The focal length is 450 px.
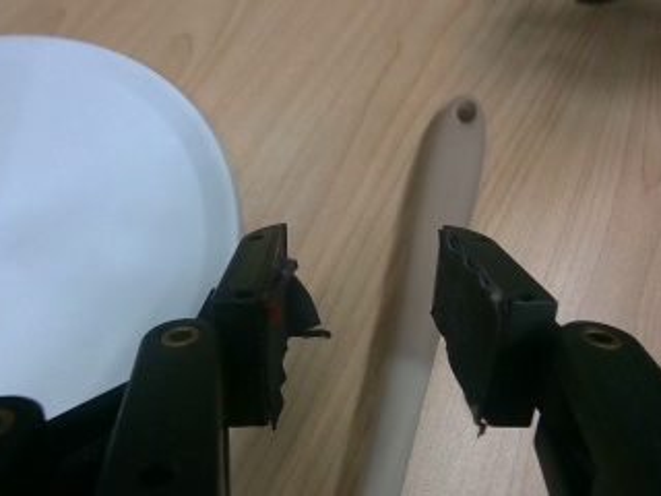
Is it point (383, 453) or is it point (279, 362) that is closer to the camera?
point (279, 362)

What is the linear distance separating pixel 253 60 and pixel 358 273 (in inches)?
4.61

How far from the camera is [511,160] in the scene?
19.8 cm

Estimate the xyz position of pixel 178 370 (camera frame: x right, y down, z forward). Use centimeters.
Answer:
(-2.2, 1.8, 6.4)

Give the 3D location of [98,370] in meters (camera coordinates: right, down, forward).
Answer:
(-0.079, 0.042, 0.151)

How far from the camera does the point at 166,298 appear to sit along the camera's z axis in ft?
0.527

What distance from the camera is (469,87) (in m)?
0.212

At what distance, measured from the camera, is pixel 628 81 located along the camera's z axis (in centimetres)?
21.6

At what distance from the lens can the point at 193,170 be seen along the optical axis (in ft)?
0.588

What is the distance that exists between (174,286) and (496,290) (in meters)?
0.120

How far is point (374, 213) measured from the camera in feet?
0.612

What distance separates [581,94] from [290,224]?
0.152m

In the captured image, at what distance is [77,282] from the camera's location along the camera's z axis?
16.2 centimetres

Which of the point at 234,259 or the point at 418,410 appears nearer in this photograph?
the point at 234,259

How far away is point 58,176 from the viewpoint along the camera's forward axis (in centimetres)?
17.7

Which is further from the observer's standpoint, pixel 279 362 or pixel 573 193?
pixel 573 193

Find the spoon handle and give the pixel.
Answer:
(432, 257)

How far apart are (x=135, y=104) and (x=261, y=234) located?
12.3cm
